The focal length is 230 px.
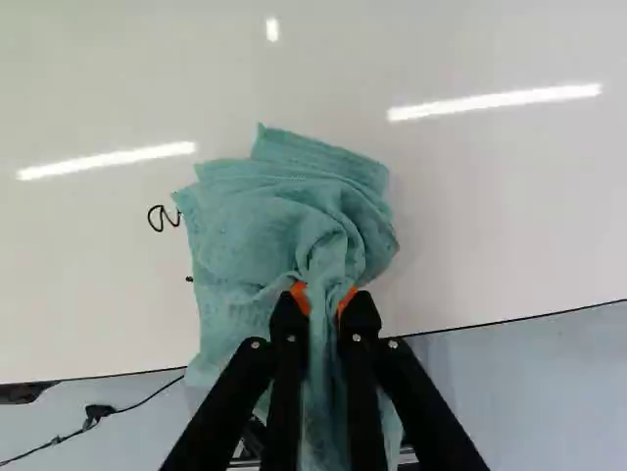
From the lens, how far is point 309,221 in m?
0.15

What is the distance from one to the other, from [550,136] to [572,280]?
0.12 meters

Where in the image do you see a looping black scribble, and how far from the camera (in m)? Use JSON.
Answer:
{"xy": [161, 218], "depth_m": 0.211}

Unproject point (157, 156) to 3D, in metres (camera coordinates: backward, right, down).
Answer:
(-0.209, -0.149, -0.080)

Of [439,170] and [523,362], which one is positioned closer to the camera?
[439,170]

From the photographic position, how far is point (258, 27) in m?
0.20

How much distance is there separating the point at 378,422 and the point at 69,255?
0.29 m

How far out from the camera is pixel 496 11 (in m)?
0.19

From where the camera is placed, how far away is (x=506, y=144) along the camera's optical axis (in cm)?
19.4

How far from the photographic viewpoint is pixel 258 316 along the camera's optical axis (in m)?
0.15

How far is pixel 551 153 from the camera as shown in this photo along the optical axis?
193mm

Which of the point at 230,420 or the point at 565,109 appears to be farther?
the point at 565,109

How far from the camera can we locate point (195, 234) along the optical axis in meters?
0.18

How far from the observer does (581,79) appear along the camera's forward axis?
0.19 m

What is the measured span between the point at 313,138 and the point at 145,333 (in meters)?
0.23

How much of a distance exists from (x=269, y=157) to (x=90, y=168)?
0.575ft

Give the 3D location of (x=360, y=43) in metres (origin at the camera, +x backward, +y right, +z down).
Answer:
(-0.196, 0.032, -0.171)

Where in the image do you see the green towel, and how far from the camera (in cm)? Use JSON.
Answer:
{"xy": [283, 230], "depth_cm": 15.7}
